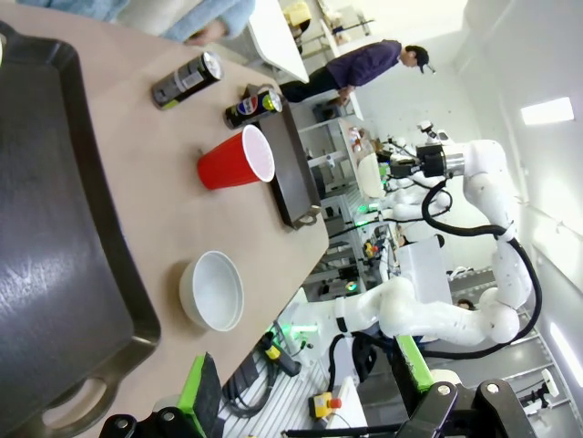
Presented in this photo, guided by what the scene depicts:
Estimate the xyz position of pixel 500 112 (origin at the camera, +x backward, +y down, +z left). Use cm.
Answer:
(-331.3, -135.8, -255.7)

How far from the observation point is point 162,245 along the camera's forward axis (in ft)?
1.363

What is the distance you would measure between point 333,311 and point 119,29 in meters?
0.908

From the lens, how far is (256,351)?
0.823 metres

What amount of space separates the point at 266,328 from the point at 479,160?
2.105 feet

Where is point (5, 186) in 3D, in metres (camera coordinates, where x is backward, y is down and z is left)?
(-0.224, -0.035, 0.267)

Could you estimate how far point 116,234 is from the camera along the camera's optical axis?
33.1 cm

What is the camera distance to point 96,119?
34.0 centimetres

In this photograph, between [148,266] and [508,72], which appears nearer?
[148,266]

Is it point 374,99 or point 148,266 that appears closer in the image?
point 148,266

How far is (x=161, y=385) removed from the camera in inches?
13.81

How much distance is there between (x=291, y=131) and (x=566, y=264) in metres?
3.587

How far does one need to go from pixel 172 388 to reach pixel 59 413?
0.540ft

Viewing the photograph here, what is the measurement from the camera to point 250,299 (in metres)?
0.583

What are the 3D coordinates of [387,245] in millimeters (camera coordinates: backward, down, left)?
(-2621, 179, -787)

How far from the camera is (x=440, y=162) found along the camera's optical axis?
2.453 ft

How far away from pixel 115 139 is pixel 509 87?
3.942 m

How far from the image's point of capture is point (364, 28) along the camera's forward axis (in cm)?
346.5

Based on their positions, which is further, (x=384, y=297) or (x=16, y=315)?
(x=384, y=297)

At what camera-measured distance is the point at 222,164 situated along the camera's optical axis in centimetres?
50.5

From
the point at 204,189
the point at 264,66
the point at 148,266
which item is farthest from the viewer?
the point at 264,66

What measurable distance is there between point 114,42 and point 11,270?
13.33 inches

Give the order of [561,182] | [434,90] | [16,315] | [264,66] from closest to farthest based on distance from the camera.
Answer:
[16,315] < [264,66] < [561,182] < [434,90]
